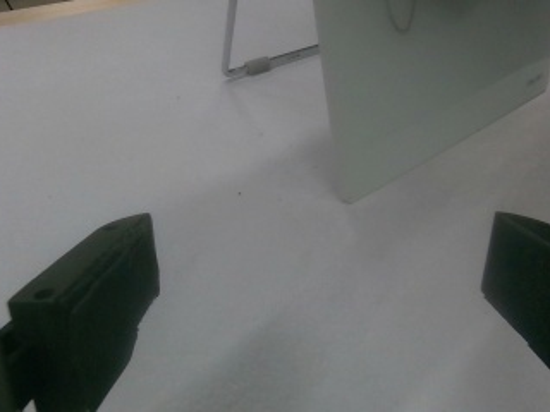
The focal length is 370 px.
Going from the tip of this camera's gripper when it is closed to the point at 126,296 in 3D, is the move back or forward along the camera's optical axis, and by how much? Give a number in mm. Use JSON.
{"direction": "back", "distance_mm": 34}

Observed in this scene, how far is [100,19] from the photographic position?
0.358 metres

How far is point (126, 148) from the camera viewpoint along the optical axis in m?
0.226

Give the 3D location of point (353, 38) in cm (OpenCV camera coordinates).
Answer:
(3.4, -7.3, 16.1)

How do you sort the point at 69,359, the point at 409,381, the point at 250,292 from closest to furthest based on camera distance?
1. the point at 69,359
2. the point at 409,381
3. the point at 250,292

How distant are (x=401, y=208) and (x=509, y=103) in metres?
0.135

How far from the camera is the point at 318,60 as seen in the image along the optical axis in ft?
1.018

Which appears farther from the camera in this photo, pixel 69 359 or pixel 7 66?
pixel 7 66

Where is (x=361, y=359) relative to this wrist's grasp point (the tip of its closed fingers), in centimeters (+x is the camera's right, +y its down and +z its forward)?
(2.0, 5.0, 2.6)

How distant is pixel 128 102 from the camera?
26.2 cm

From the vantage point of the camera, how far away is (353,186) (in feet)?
0.625

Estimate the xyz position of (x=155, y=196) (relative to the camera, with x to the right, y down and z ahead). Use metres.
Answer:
(-0.063, -0.005, 0.198)

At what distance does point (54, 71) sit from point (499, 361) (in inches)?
13.29

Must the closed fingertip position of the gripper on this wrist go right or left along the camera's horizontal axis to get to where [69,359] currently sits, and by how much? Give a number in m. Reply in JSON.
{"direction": "left", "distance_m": 0.046}

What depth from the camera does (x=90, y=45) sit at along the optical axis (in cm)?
32.0

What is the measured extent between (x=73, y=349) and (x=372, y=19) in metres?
0.165

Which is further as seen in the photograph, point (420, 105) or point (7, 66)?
point (7, 66)

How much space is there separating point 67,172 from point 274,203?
118mm

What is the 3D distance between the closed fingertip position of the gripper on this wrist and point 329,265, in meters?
0.060

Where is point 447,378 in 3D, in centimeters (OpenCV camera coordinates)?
(6.3, 6.3, 13.4)

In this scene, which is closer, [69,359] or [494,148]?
[69,359]

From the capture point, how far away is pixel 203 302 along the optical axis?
15.5 centimetres

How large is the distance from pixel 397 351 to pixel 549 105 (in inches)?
9.31

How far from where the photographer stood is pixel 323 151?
226 millimetres

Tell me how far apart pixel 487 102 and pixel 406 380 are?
0.189 meters

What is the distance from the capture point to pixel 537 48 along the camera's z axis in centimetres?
25.3

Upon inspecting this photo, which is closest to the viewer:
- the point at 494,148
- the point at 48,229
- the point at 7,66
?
the point at 48,229
